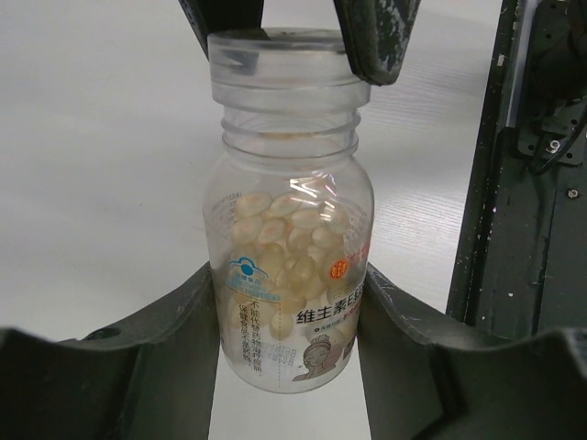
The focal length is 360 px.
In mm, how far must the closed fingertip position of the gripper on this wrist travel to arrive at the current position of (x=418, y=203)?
284

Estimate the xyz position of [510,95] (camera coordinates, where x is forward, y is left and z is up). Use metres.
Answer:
(0.412, -0.248, 0.147)

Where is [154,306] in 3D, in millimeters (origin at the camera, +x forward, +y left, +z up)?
(96, 38, -23)

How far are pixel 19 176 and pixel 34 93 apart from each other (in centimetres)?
11.0

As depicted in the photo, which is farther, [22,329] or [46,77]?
[46,77]

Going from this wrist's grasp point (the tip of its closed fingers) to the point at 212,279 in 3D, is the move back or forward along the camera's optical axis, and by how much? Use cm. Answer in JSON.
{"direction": "back", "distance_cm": 2.8}

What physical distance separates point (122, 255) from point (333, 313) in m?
0.36

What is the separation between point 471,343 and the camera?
0.211 ft

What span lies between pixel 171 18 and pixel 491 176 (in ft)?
1.43

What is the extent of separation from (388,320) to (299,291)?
2.6 cm

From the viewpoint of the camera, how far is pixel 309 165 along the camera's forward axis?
0.319 feet

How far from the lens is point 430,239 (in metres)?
0.39

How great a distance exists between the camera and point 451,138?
0.41 m

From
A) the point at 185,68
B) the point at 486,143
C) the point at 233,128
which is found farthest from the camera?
the point at 185,68

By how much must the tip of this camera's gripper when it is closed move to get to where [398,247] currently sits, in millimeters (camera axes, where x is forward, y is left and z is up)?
(237, -112, -10)

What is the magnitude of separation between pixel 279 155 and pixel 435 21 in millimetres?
446

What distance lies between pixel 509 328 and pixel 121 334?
15.41 inches

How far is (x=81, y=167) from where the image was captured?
0.43 meters

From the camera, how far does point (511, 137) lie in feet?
1.31

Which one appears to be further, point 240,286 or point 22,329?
point 22,329

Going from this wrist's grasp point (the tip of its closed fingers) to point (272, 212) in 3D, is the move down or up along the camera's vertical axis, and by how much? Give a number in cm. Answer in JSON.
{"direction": "up", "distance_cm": 2.1}

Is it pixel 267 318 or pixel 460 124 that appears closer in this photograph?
pixel 267 318

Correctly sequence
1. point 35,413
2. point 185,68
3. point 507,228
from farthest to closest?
point 185,68, point 507,228, point 35,413

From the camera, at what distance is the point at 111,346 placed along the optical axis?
0.07 m

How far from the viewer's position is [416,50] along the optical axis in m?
0.43

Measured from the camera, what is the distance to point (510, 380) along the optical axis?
0.134 ft

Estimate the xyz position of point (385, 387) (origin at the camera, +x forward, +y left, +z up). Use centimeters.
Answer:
(8.9, -2.2, -4.1)
